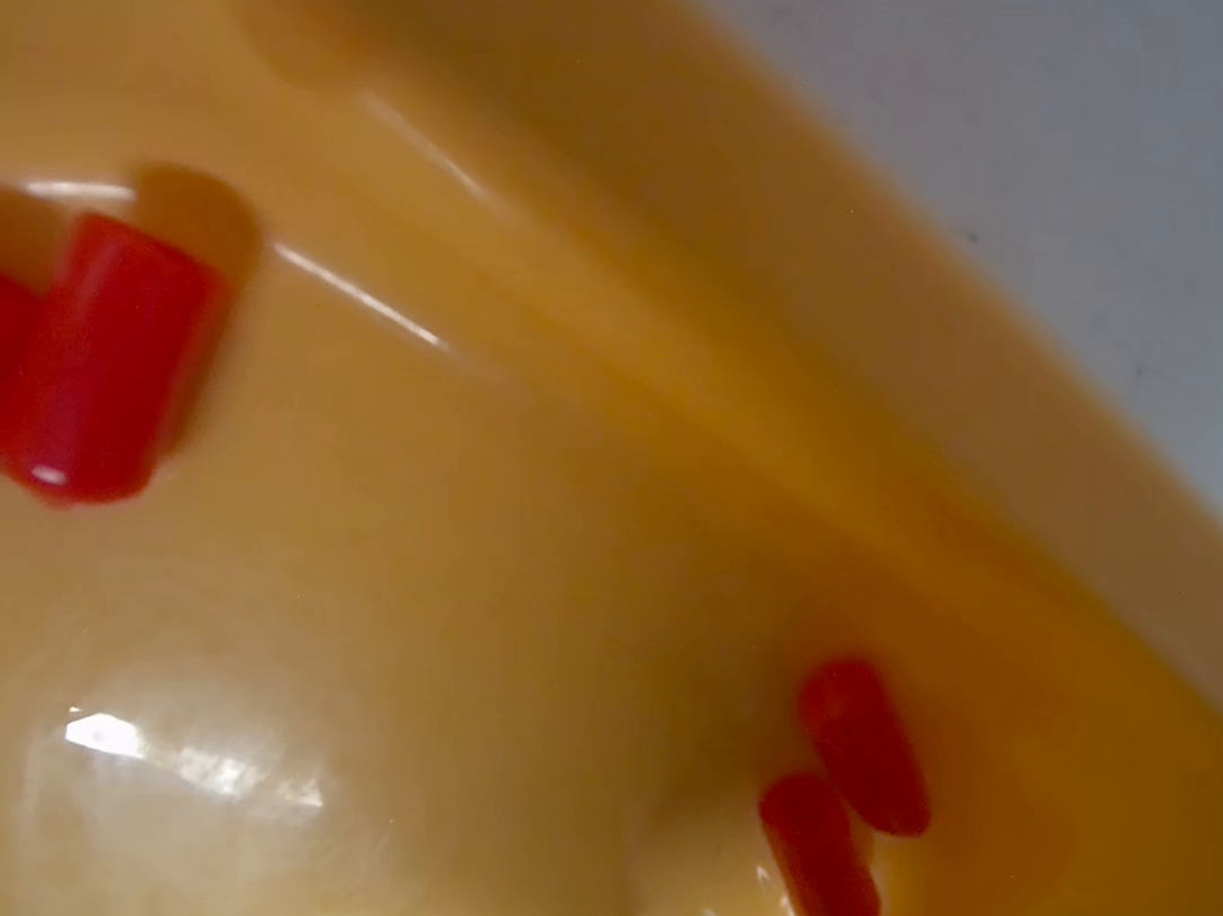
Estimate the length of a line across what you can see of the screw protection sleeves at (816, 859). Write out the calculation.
Actual span ~ 1.1 cm
Edges: (780, 872), (858, 845)
Span in the image = sqrt((858 - 780)**2 + (872 - 845)**2) = 83 px
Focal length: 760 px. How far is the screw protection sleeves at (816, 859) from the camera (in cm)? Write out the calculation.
Distance from the camera = focal length * actual span / span in the image = 760 * 1.1 / 83 = 10.1 cm
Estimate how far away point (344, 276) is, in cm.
7.5
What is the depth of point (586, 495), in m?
0.09
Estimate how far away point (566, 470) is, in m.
0.08
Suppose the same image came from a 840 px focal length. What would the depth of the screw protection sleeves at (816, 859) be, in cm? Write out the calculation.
Distance from the camera = focal length * actual span / span in the image = 840 * 1.1 / 83 = 11.1 cm
